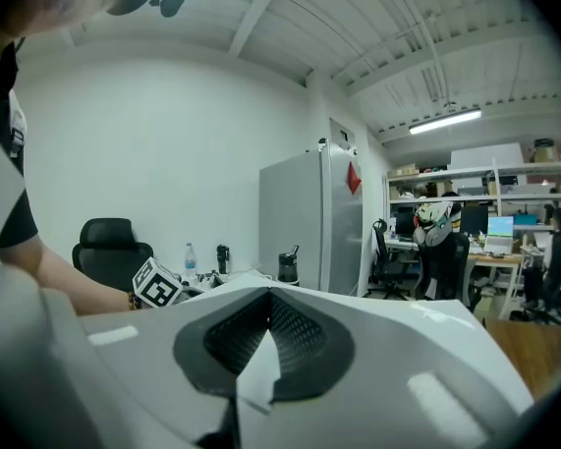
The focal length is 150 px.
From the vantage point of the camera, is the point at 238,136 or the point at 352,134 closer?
the point at 238,136

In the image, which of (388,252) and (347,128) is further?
(388,252)

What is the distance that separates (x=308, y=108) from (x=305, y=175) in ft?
4.097

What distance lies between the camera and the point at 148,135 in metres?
0.651

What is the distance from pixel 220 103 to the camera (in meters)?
0.888

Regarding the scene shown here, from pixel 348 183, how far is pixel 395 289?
1.951 metres

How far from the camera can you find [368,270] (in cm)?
182.0

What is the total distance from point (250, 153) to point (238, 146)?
10.6 centimetres

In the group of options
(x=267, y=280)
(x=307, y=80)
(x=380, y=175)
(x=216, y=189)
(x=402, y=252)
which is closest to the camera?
(x=267, y=280)

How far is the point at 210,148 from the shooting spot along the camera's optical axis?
2.943 feet

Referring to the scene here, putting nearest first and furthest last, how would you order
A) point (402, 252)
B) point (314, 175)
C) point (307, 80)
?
point (314, 175)
point (307, 80)
point (402, 252)

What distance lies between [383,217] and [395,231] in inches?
16.07

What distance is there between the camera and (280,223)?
882 millimetres

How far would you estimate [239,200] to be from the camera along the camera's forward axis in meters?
1.048

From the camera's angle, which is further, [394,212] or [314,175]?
[394,212]

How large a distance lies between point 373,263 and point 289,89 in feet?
8.430

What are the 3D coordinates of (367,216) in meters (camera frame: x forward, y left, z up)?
(1.705, -1.087, 0.086)

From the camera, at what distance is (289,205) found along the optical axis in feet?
2.691

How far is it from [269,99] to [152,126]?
1030mm

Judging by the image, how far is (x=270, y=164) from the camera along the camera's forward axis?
117.7cm

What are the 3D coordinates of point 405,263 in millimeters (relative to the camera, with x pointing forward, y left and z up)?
(1488, -1504, -492)

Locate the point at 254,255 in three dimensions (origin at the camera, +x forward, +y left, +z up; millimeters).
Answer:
(1142, 199, -248)

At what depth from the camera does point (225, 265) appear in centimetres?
95.0
